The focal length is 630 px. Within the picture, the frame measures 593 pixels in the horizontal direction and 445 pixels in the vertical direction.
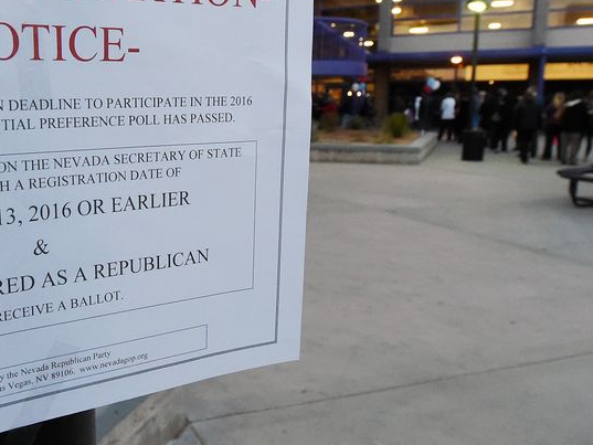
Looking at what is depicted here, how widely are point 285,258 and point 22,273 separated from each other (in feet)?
1.34

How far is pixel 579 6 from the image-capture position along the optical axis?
25635 millimetres

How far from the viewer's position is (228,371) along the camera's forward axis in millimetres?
901

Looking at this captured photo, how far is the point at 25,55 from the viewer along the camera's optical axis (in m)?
0.69

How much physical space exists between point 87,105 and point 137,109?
70 millimetres

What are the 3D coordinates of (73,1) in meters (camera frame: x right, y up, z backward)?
(-0.27, 0.26, -0.71)

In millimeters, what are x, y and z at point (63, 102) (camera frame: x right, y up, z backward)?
(-284, 147, -723)

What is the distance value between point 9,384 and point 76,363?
0.09 meters

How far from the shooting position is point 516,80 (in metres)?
27.5

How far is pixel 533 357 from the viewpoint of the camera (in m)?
3.98

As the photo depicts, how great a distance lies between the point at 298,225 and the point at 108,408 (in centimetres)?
185

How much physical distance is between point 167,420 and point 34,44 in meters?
2.37

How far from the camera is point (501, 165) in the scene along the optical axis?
14388 mm

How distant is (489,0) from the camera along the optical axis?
26.0 metres

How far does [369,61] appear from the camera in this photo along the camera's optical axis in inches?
1042

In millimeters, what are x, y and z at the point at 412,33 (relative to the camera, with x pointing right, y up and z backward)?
(4501, 7708, -26374)

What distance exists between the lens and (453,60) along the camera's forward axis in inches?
1024
